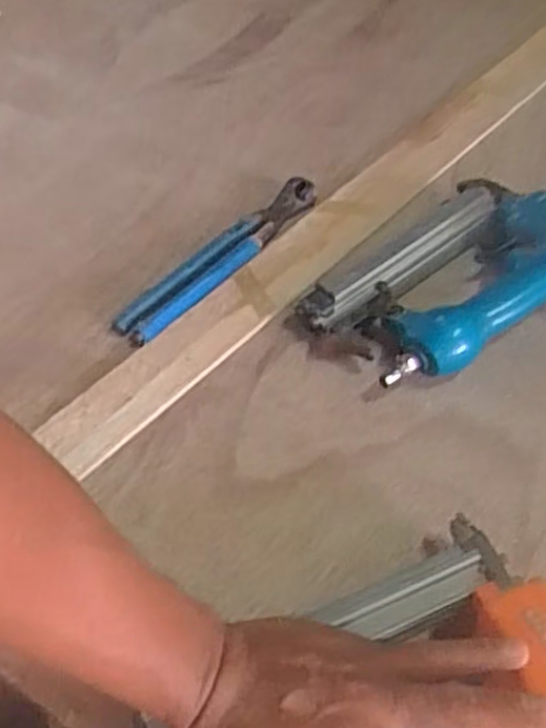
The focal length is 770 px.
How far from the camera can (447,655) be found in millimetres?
363

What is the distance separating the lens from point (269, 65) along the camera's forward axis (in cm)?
87.5

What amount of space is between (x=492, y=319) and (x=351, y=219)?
0.184 meters

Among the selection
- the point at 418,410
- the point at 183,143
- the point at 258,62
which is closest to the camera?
the point at 418,410

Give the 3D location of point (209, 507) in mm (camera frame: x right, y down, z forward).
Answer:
(-41, 95, 507)

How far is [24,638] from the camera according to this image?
290 mm

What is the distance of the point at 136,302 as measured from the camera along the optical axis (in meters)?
0.629

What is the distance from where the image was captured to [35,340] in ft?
2.045

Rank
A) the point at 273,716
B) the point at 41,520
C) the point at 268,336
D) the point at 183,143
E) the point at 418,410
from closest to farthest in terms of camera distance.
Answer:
the point at 41,520 → the point at 273,716 → the point at 418,410 → the point at 268,336 → the point at 183,143

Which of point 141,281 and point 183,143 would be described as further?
point 183,143

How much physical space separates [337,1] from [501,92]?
11.13 inches

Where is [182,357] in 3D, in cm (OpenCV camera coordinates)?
(-6.8, -0.4, 58.9)

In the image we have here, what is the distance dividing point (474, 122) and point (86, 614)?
2.049 feet

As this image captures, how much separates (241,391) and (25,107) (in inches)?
18.81

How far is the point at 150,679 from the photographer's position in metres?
0.328

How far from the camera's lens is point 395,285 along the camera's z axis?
601 millimetres

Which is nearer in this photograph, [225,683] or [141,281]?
[225,683]

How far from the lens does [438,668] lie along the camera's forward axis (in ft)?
1.174

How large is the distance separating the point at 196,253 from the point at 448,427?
268mm

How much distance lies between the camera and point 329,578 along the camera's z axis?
46.3 cm

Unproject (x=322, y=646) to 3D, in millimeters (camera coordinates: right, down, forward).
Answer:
(24, 139, 372)

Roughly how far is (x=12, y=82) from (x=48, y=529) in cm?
74.7

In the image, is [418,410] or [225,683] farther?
[418,410]
